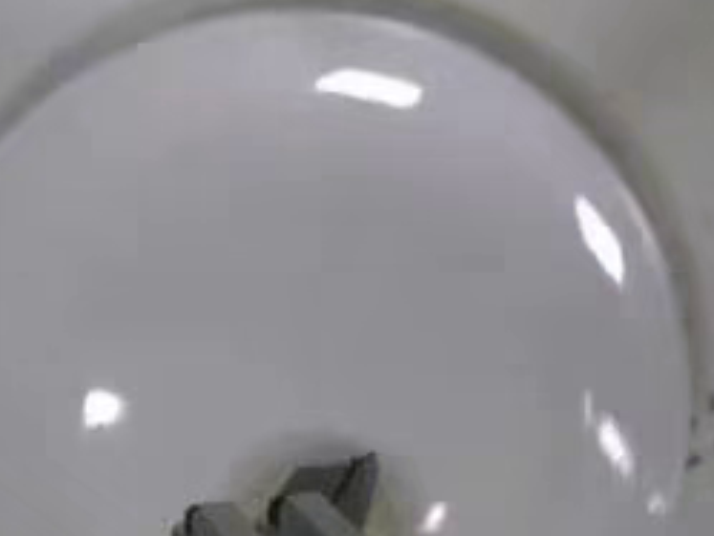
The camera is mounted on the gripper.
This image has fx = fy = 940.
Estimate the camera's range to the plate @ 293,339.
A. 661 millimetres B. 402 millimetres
B. 402 millimetres
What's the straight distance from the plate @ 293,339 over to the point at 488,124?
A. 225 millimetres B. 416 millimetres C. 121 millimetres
C. 121 millimetres
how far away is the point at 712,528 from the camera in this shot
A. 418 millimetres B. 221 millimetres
A. 418 millimetres
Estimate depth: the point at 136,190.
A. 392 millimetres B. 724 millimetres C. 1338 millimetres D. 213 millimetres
A. 392 millimetres
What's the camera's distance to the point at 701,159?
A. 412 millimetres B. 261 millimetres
A. 412 millimetres
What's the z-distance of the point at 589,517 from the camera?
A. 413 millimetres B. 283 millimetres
A. 413 millimetres
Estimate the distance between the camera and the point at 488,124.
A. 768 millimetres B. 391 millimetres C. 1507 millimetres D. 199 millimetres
B. 391 millimetres
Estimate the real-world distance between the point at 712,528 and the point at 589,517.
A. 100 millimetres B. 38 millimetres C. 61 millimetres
C. 61 millimetres
